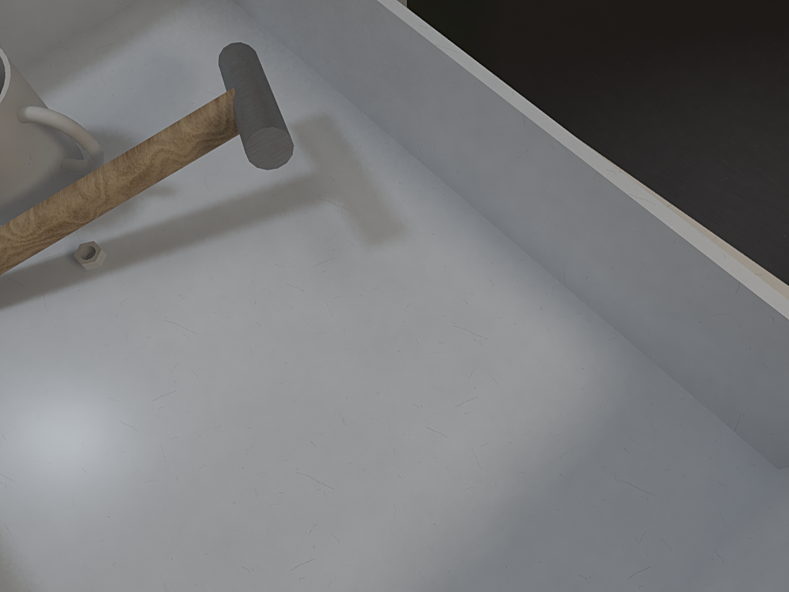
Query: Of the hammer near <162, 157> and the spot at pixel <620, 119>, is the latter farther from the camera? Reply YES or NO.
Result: YES
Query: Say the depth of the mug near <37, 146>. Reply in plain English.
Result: The mug near <37, 146> is at a depth of 39.3 centimeters.
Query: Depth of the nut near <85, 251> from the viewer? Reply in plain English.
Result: The distance from the camera to the nut near <85, 251> comes out to 41.9 centimeters.
